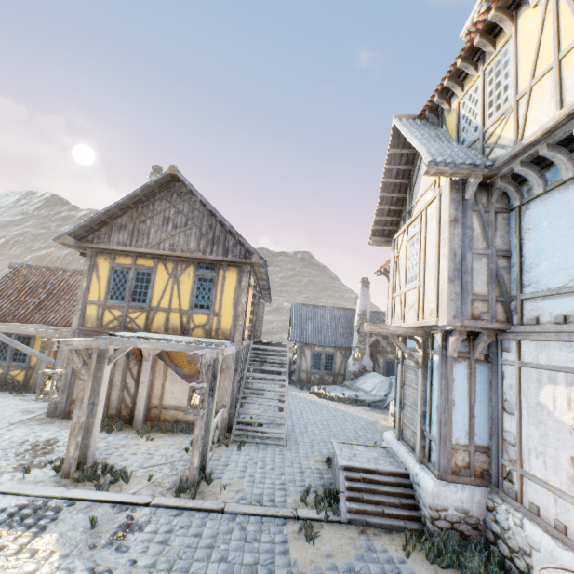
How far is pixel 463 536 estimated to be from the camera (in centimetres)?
521

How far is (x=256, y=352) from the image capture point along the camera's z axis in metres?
13.2

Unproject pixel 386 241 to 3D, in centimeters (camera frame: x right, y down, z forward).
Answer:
(345, -158, 1042)

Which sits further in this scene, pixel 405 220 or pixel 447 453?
pixel 405 220

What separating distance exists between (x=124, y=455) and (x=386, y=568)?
21.6 feet

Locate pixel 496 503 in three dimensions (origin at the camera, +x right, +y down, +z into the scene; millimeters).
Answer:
(3742, 3886, 5298)

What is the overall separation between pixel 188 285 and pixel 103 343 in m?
4.03

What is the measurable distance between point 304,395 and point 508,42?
659 inches

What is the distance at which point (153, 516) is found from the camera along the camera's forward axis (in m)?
5.38

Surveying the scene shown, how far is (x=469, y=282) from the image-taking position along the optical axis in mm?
5769

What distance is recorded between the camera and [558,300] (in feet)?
15.6

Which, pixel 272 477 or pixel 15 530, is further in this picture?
pixel 272 477

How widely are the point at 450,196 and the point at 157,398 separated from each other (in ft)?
34.3

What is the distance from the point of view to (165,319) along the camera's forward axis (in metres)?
10.5

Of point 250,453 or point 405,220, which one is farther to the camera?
point 405,220

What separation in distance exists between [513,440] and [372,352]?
16067mm

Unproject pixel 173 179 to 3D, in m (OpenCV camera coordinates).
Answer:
(-4.13, -3.90, 10.82)

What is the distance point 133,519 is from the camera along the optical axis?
17.2ft

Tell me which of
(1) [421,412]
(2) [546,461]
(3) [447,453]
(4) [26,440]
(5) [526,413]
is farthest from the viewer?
(4) [26,440]

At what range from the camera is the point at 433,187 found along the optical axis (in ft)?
24.3

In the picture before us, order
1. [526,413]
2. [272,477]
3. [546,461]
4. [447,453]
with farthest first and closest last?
[272,477], [447,453], [526,413], [546,461]

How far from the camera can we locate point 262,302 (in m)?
16.5

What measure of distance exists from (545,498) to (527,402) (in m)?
1.39
